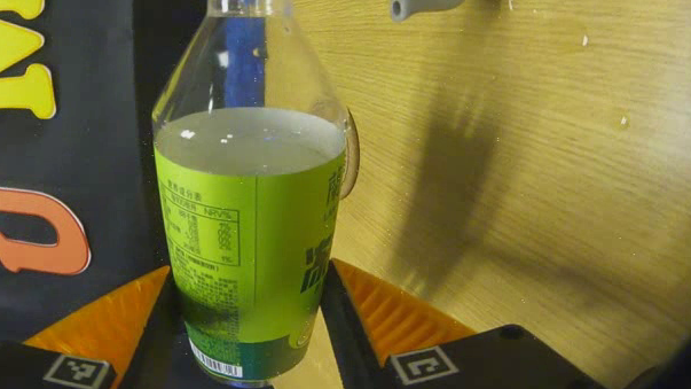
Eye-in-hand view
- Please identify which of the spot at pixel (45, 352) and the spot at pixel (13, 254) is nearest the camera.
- The spot at pixel (45, 352)
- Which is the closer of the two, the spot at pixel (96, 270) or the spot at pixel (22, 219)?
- The spot at pixel (22, 219)
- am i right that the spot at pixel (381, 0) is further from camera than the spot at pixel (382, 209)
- No
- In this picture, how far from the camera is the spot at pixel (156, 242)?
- 67 cm
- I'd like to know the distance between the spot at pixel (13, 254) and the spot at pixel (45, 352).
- 80 cm
